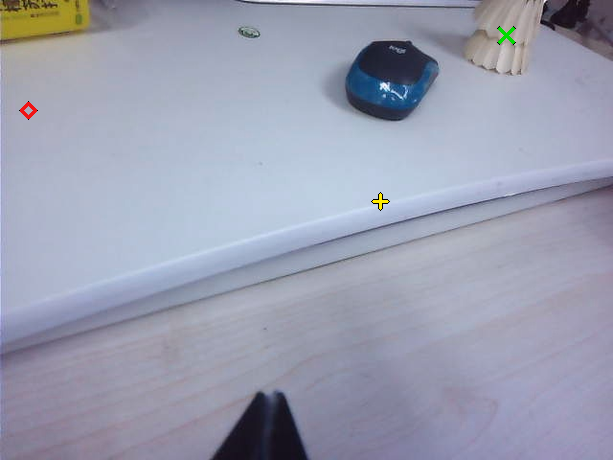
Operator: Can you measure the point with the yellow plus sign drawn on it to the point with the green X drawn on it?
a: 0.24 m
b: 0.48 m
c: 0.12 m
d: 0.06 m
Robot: a
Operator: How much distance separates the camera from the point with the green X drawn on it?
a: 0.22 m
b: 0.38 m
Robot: b
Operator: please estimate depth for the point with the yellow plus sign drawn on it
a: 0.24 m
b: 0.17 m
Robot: a
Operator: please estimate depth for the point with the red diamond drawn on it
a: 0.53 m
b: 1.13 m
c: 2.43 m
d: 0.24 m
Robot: d
